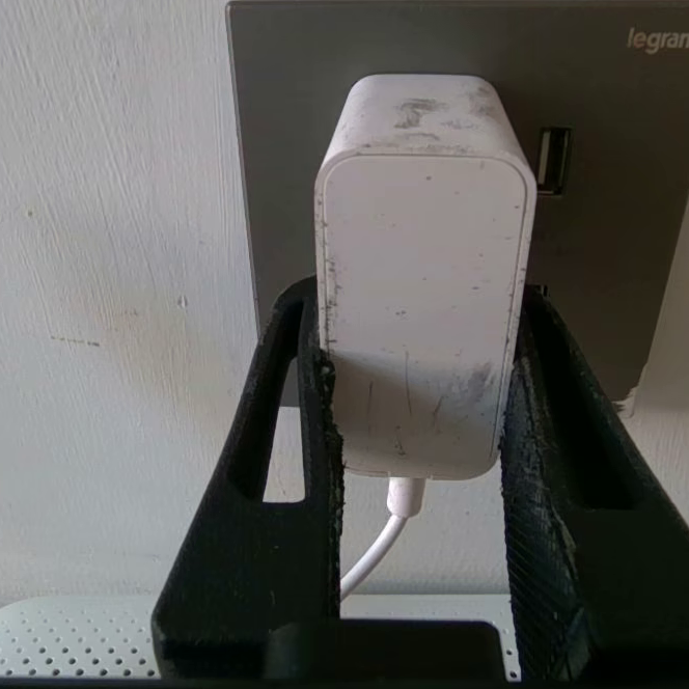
Which direction, right or left in the image, do you nudge the adapter to move it nearer the socket? -> right
Would choosing the socket be an error if the request was for whichever of the socket and the adapter is further left in the image? -> yes
